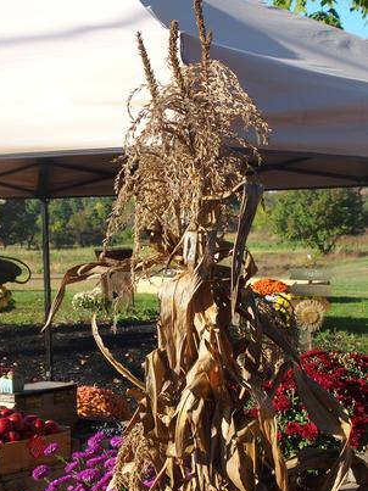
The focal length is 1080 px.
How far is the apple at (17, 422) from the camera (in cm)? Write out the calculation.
Edge pixels: (17, 411), (17, 431)
Actual size: about 9.1 cm
Size in pixels = 431 - 411 = 20 px
Depth = focal length * actual size / size in pixels = 1080 * 9.1 / 20 = 491.4 cm
